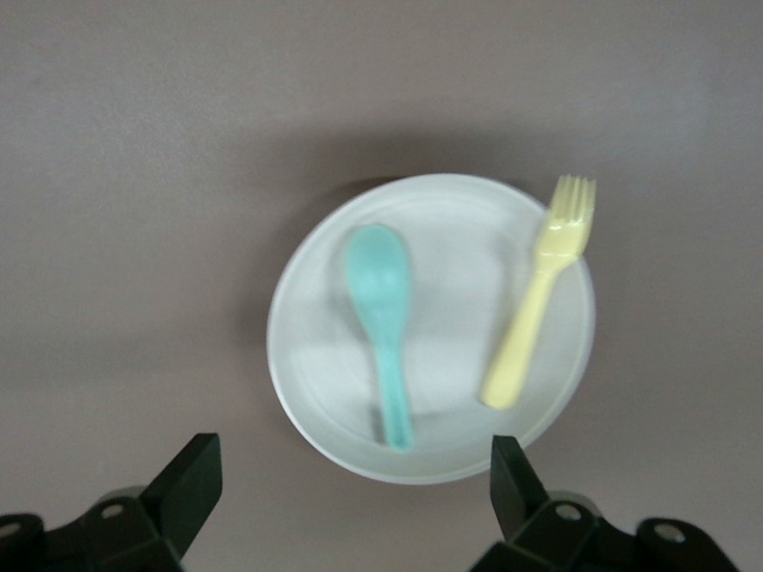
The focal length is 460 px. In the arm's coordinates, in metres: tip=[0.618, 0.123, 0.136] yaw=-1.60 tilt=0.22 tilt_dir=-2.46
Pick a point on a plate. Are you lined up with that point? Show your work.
Plate: pixel (459, 298)
Where the gripper would land: (339, 343)
Error right in the image ≈ 0.076 m
Error up in the image ≈ 0.023 m
Image right, in the arm's axes = (cos(yaw), sin(yaw)) = (cos(-1.60), sin(-1.60)) = (-0.029, -1.000)
Image up, in the arm's axes = (-sin(yaw), cos(yaw)) = (1.000, -0.029)
Move = error right · image right + error up · image up = 0.076 · (-0.029, -1.000) + 0.023 · (1.000, -0.029) = (0.021, -0.077) m
Target = tip + move = (0.618, 0.123) + (0.021, -0.077) = (0.639, 0.046) m
Distance to move = √(0.021² + (-0.077)²) = 0.080 m
Lined up (within 0.02 m)? 0.080 ≥ 0.02, so no
